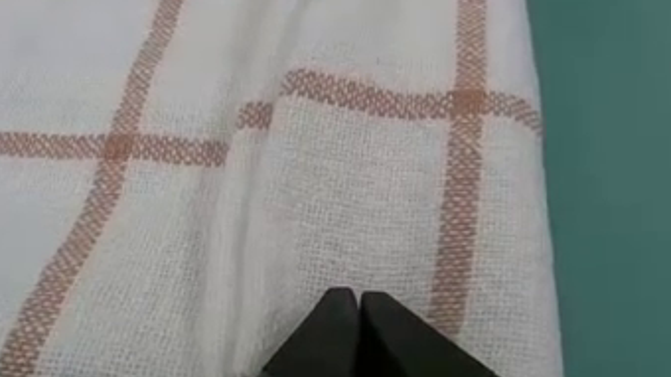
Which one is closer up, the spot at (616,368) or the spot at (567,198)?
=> the spot at (616,368)
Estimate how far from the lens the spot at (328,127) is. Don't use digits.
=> twelve centimetres
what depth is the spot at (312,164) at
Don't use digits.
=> twelve centimetres
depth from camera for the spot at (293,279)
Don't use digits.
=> eleven centimetres
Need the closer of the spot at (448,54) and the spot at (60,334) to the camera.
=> the spot at (60,334)
